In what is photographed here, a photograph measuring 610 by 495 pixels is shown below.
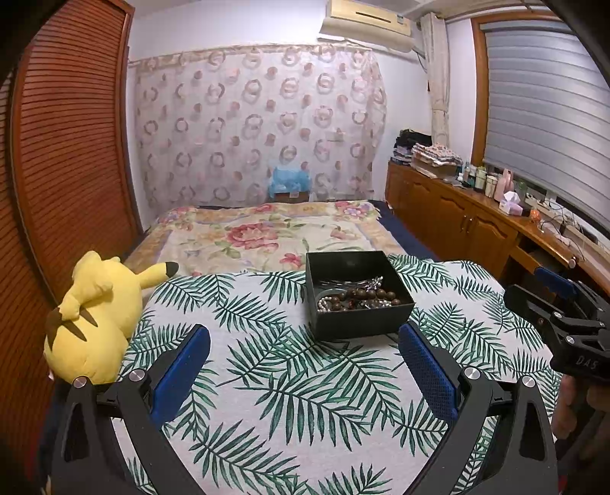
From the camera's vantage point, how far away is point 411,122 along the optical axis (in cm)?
187.5

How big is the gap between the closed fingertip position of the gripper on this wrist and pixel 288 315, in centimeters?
20.4

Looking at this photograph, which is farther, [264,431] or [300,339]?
[300,339]

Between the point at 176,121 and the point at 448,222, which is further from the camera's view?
the point at 176,121

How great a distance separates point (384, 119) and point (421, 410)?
2318mm

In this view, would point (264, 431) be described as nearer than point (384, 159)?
Yes

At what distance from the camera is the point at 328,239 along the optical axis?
1.123 metres

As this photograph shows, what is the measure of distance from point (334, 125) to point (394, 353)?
205.8 cm

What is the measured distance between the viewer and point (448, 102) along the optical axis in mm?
1486

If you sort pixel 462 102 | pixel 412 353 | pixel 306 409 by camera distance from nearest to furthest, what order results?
pixel 412 353, pixel 306 409, pixel 462 102

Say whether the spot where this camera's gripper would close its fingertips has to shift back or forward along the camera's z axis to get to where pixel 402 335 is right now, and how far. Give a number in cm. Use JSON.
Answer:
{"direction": "back", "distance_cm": 2.5}

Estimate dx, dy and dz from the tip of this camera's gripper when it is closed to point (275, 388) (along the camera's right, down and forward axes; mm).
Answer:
(-33, 110, 102)

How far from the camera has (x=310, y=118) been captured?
1.797 meters

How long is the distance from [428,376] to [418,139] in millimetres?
2252

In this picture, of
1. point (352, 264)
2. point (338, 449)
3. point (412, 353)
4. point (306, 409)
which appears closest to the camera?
point (412, 353)

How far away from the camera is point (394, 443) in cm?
17.3

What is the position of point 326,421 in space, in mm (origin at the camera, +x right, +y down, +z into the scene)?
(22, 168, 200)

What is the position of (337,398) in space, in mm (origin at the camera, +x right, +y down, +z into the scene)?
(36, 153, 224)

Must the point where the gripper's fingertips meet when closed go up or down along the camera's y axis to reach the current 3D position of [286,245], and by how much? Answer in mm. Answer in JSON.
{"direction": "up", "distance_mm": 99}

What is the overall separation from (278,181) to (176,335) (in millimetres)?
1901

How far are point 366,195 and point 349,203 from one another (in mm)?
791

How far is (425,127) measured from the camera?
186.2cm

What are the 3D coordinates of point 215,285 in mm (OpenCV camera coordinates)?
(-152, 45, 376)

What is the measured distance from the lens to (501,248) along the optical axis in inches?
38.79

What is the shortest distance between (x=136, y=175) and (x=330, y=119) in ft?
6.205

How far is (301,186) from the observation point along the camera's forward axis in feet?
6.577

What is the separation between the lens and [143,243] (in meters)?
0.966
